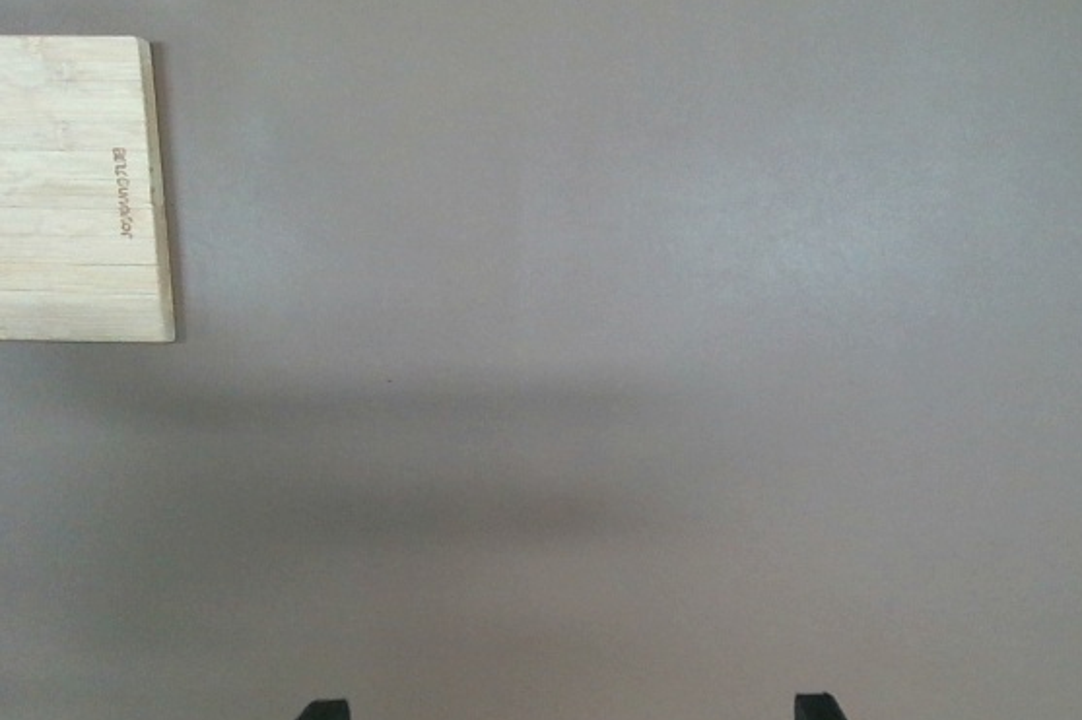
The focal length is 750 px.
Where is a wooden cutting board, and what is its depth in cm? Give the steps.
Location: (84, 241)
Opposite edges: (87, 37), (87, 340)
Apparent span = 340 − 37 = 303 px
Real span ≈ 23.3 cm
Depth = focal length × real span ÷ apparent span = 750 × 23.3 ÷ 303 = 57.7 cm
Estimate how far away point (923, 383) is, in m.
0.59
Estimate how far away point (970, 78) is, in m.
0.55
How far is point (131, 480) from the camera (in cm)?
65.4
